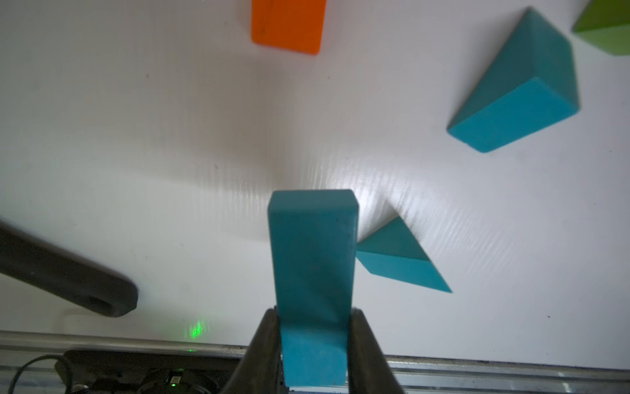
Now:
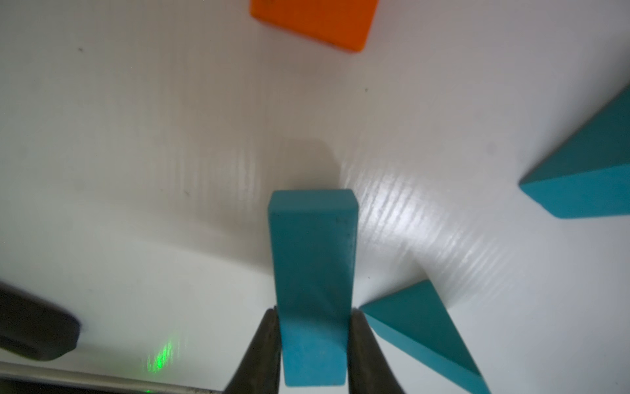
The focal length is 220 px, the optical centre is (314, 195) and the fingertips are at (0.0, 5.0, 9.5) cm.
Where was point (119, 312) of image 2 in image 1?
[168, 276]
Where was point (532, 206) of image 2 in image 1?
[459, 146]
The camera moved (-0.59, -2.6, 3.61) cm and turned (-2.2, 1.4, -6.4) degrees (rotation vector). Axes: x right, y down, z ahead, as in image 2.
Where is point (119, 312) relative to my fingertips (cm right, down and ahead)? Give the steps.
Match in image 1: (168, 276)
Lens distortion: small
With the camera's turn undone = (168, 276) rotated by (2.2, -1.4, 6.4) degrees = (154, 251)
Shift in y = 251 − 312 = -61 px
Pixels from centre = 251 − 195 = 56 px
Depth = (focal length × move down − pixels from centre × move ahead) / shift = (220 × (-2.6) − 56 × 3.61) / (-61) = (-572 − 202.16) / (-61) = -774.16 / (-61) = 12.7 cm
Right of the camera ≈ -11.2 cm
Down from the camera ≈ 6.3 cm
Offset = (right, down, depth) − fingertips = (-11.2, 6.3, 12.7) − (0.0, 5.0, 9.5) = (-11.2, 1.3, 3.2) cm
Between the fingers? no
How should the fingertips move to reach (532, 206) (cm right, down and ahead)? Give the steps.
Match in image 1: (459, 146)
Lens distortion: small
With the camera's turn undone = (459, 146) rotated by (2.2, -1.4, 6.4) degrees = (457, 154)
Shift in x = 457 − 532 = -75 px
Pixels from centre = 457 − 314 = 143 px
Depth = (focal length × move right − pixels from centre × move ahead) / shift = (220 × (-0.59) − 143 × 3.61) / (-75) = (-129.8 − 516.23) / (-75) = -646.03 / (-75) = 8.6 cm
Right of the camera = (x − centre x) × depth / focal length = (532 − 314) × 8.6 / 220 = 8.5 cm
Down from the camera = (y − centre y) × depth / focal length = (206 − 195) × 8.6 / 220 = 0.4 cm
Offset = (right, down, depth) − fingertips = (8.5, 0.4, 8.6) − (0.0, 5.0, 9.5) = (8.5, -4.6, -0.9) cm
Between the fingers? no
